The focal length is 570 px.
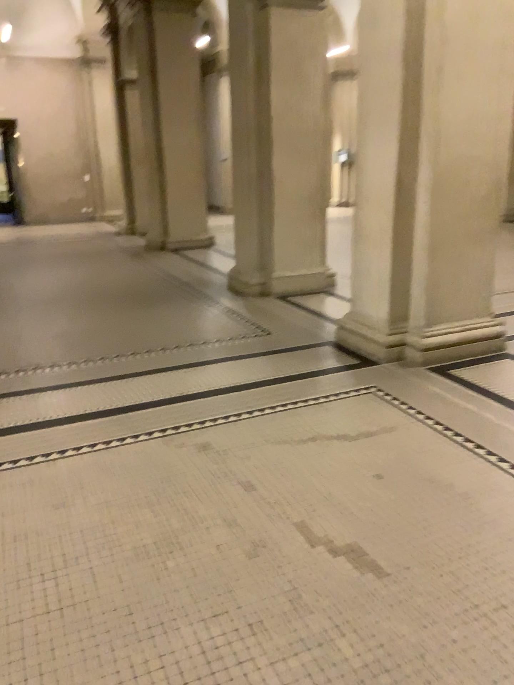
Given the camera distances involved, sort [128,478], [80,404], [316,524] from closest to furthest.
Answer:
[316,524], [128,478], [80,404]

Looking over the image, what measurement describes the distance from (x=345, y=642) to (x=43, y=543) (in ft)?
4.20

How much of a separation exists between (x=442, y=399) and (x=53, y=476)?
7.80 ft

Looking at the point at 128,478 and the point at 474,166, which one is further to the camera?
the point at 474,166

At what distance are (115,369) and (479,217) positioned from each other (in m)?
2.92

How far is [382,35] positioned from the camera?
4.03 m

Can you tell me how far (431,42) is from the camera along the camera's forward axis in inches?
149

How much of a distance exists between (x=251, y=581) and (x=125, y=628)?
1.56ft

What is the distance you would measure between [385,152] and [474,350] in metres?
1.64

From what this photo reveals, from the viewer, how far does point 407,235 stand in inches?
164

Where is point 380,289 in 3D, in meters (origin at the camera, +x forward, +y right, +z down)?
(4.48, 0.97, -0.36)

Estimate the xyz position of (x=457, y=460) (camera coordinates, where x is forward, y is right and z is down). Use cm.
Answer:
(295, 104, 65)

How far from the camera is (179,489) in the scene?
107 inches

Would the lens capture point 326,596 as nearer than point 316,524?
Yes

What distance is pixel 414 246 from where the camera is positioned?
412 centimetres

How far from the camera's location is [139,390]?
12.8 feet

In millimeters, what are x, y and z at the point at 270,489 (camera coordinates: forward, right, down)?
(2709, 69, 733)

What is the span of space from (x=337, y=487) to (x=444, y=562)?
2.10 ft

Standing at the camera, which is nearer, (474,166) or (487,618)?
(487,618)

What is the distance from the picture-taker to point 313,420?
343cm

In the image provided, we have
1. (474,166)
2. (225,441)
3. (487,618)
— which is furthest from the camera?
(474,166)

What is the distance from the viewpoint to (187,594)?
2.06 metres

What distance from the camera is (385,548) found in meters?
2.28
